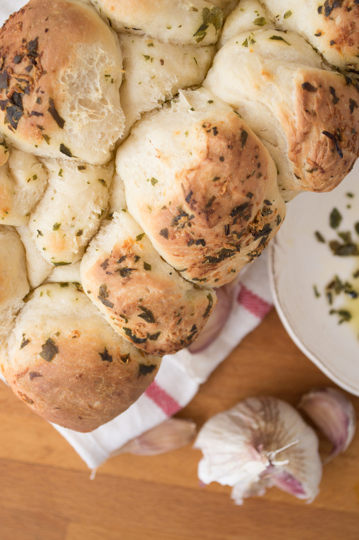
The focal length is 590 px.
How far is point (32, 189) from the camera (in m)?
0.224
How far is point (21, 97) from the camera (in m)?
0.210
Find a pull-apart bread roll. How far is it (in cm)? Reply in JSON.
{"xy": [200, 186], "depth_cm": 21.2}
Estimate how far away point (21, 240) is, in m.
0.237
